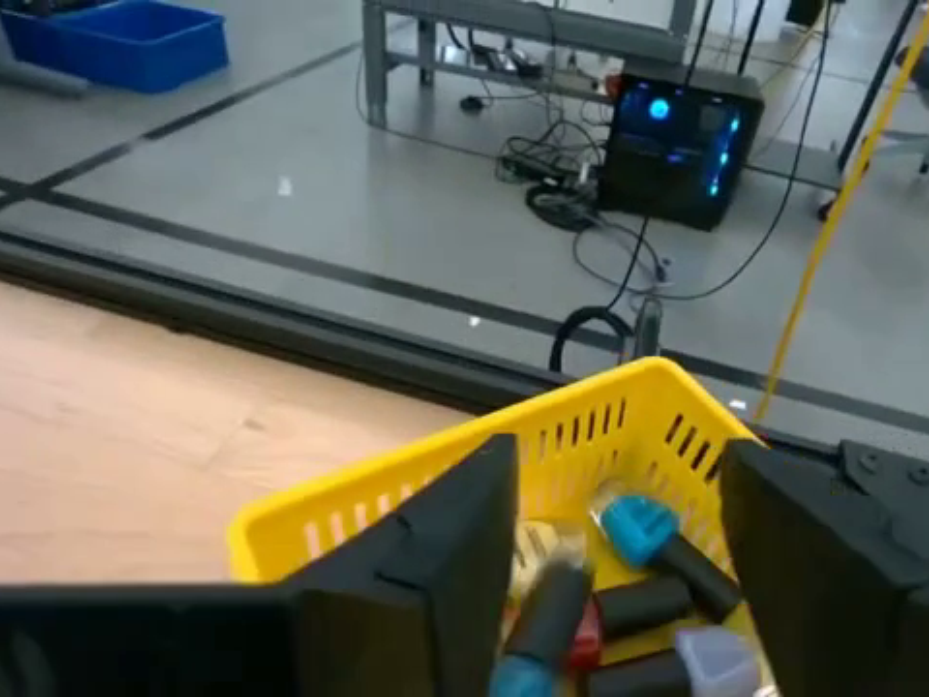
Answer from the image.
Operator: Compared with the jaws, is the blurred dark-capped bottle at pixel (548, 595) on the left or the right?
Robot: Left.
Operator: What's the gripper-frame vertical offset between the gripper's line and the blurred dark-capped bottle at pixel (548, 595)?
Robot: Down: 7.8cm.
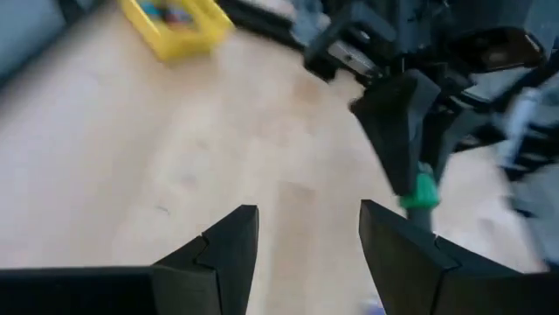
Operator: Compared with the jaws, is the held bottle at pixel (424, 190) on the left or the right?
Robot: Right.
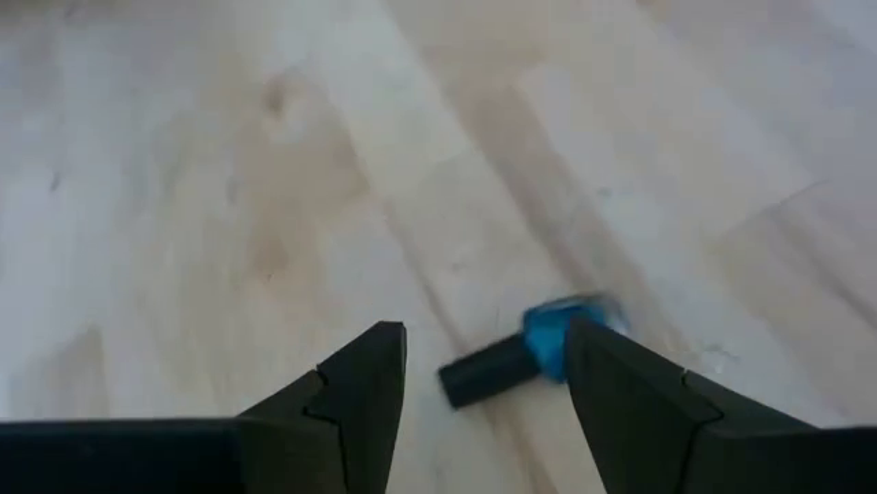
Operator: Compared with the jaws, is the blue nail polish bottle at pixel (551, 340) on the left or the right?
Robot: Right.
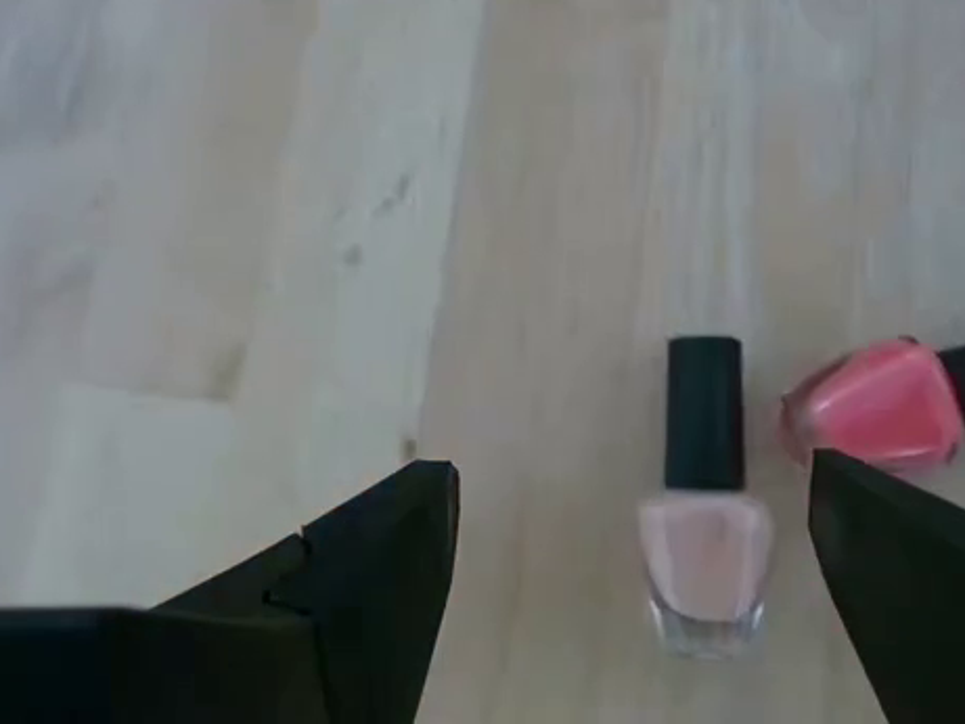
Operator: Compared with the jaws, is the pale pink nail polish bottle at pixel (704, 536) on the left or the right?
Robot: Right.
